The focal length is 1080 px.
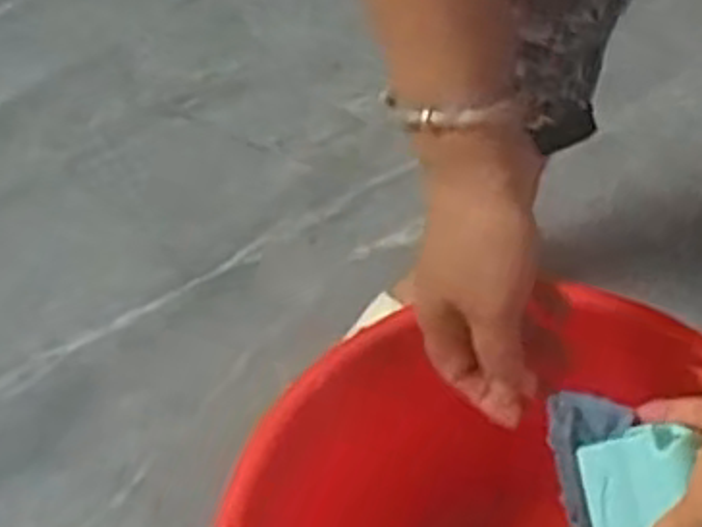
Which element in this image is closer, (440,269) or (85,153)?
(440,269)

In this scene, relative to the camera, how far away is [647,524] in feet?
1.550

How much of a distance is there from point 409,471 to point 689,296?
17.56 inches

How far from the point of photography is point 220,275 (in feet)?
3.600

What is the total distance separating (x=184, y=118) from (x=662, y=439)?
2.768 ft

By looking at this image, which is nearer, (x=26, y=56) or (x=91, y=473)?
(x=91, y=473)

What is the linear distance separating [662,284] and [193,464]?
1.496ft

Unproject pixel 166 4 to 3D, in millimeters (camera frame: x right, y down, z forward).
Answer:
(-198, -293, 1313)

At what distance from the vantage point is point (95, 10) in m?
1.340

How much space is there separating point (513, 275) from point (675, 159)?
2.295 ft

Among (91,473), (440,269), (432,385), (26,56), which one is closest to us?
(440,269)

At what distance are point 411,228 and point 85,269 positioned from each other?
0.308 meters

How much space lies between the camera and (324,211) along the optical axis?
112.2 cm

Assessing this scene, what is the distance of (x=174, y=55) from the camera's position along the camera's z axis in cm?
126.3

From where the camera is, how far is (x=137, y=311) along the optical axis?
43.14 inches

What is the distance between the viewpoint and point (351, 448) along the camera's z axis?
2.199 feet

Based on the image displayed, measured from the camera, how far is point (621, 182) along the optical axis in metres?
1.114

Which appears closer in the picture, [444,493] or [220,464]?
[444,493]

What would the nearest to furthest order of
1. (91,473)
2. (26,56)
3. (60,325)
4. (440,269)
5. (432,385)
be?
(440,269) < (432,385) < (91,473) < (60,325) < (26,56)

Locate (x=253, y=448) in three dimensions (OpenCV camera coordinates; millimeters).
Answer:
(-50, 103, 633)

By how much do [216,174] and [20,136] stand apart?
0.220m

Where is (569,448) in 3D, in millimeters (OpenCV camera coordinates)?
(102, 88, 503)

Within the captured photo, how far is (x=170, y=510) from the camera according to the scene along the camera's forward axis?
97.1 cm
